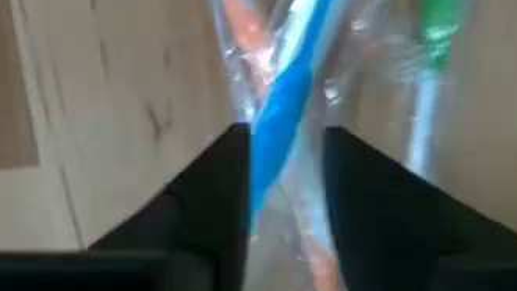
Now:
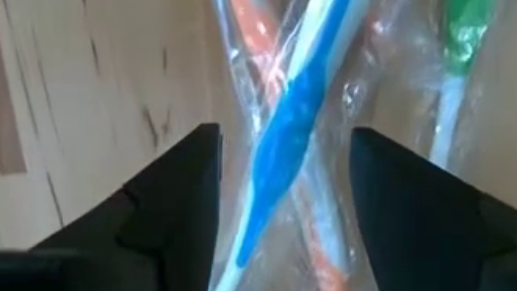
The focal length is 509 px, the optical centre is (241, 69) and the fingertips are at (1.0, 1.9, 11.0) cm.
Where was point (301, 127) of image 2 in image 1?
[289, 117]
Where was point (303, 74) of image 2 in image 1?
[290, 68]
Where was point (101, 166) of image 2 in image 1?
[111, 159]
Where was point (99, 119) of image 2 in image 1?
[107, 114]
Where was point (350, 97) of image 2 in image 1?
[334, 89]
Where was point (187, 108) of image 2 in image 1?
[186, 102]
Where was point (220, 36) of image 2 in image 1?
[215, 35]
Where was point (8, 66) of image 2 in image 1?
[25, 66]
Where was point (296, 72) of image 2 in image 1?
[285, 66]
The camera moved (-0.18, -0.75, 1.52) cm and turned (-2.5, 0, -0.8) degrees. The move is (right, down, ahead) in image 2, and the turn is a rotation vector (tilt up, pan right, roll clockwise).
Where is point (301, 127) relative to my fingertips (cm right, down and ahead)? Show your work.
Match in image 1: (289, 117)
Lens distortion: small
Without the rotation = (289, 117) rotated by (2.5, 0, 0.8) degrees = (288, 95)
Shift in y = 95 - 127 = -32 px
Pixels from centre = 95 - 69 = 26 px
Depth = (focal length * move down - pixels from centre * move ahead) / shift = (509 * (-0.75) - 26 * 1.52) / (-32) = (-381.75 - 39.52) / (-32) = -421.27 / (-32) = 13.2 cm
Right of the camera = (x - centre x) * depth / focal length = (301 - 241) * 13.2 / 509 = 1.6 cm
Down from the camera = (y - centre y) * depth / focal length = (127 - 69) * 13.2 / 509 = 1.5 cm
Offset = (right, down, depth) - fingertips = (1.6, 1.5, 13.2) - (1.0, 1.9, 11.0) = (0.6, -0.4, 2.2) cm
Would closing now pinch that exact spot? no
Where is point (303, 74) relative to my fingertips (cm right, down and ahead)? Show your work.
Match in image 1: (290, 68)
Lens distortion: small
Without the rotation = (290, 68) rotated by (2.5, 0, 0.8) degrees = (290, 46)
Shift in y = 46 - 74 = -28 px
Pixels from centre = 46 - 69 = -23 px
Depth = (focal length * move down - pixels from centre * move ahead) / shift = (509 * (-0.75) - (-23) * 1.52) / (-28) = (-381.75 - (-34.96)) / (-28) = -346.79 / (-28) = 12.4 cm
Right of the camera = (x - centre x) * depth / focal length = (303 - 241) * 12.4 / 509 = 1.5 cm
Down from the camera = (y - centre y) * depth / focal length = (74 - 69) * 12.4 / 509 = 0.1 cm
Offset = (right, down, depth) - fingertips = (1.5, 0.1, 12.4) - (1.0, 1.9, 11.0) = (0.5, -1.8, 1.4) cm
Would closing now pinch that exact spot? no
